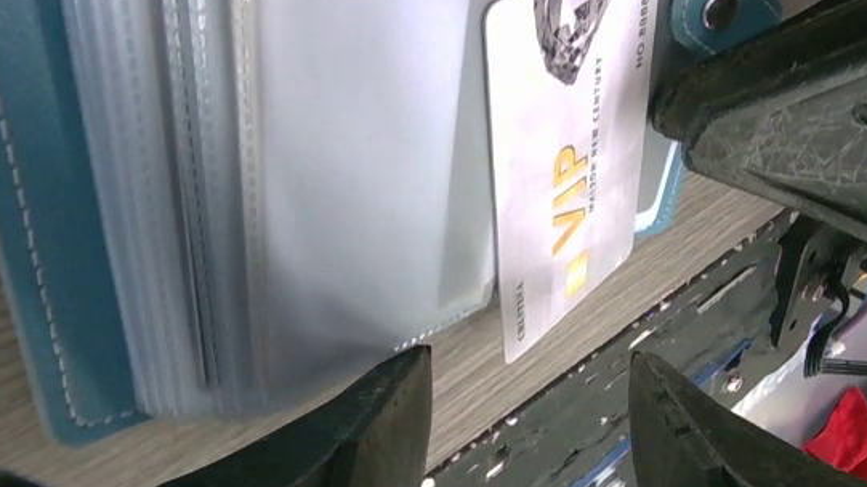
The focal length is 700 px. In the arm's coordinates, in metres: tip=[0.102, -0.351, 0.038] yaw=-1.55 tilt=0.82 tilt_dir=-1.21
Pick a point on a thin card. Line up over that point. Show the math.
Thin card: at (569, 28)
Going straight down, the gripper lands at: (495, 338)
Offset right in the picture ≈ 0.020 m
Offset up in the picture ≈ 0.064 m
Picture right, in the arm's axes = (cos(yaw), sin(yaw)) = (cos(-1.55), sin(-1.55)) = (0.021, -1.000)
Picture up, in the arm's axes = (-sin(yaw), cos(yaw)) = (1.000, 0.021)
Move = offset right * picture right + offset up * picture up = 0.020 * (0.021, -1.000) + 0.064 * (1.000, 0.021) = (0.064, -0.019) m
Target = tip + move = (0.102, -0.351) + (0.064, -0.019) = (0.166, -0.370) m
Length of the move = sqrt(0.064^2 + (-0.019)^2) = 0.067 m
Lined up before the move (within 0.02 m)? 0.067 >= 0.02, so no
